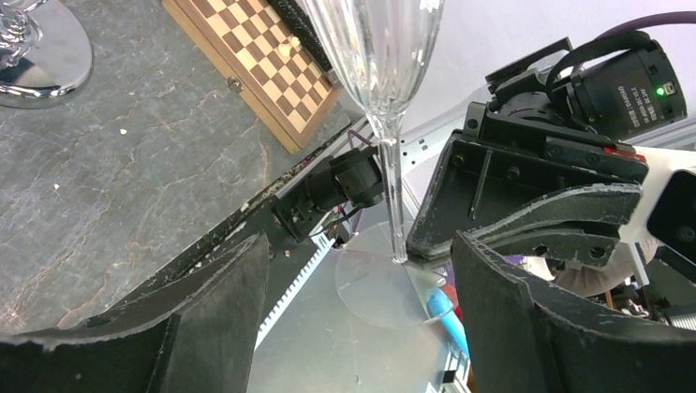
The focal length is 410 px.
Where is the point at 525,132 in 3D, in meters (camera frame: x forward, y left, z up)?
(0.218, -0.097, 0.035)

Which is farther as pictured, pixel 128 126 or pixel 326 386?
pixel 326 386

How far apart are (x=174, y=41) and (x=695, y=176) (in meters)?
0.597

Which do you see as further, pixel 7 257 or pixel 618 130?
pixel 7 257

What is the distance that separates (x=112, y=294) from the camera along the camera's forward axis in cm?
40.6

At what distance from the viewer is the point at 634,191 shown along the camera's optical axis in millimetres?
189

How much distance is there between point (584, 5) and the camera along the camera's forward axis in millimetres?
671

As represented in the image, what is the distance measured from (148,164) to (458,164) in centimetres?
39.2

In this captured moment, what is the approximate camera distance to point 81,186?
41.7cm

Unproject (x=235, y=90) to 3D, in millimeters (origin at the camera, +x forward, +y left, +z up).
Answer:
(628, 172, 163)

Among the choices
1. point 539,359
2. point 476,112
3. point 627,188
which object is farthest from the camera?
point 476,112

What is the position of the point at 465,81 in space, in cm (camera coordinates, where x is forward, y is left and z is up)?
(81.0, -23.8, 23.3)

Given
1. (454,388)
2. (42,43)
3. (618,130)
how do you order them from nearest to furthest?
(618,130) < (42,43) < (454,388)

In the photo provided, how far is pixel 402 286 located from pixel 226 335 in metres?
0.730

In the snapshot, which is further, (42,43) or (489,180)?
(42,43)

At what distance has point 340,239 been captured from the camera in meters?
0.704

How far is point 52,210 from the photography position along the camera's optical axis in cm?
39.1

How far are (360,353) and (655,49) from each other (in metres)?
0.558

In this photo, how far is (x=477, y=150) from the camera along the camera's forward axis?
21.6 cm

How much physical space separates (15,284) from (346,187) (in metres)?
0.382

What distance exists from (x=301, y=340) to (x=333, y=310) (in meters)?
0.085

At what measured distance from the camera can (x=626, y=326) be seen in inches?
2.63

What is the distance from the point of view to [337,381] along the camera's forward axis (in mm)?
592
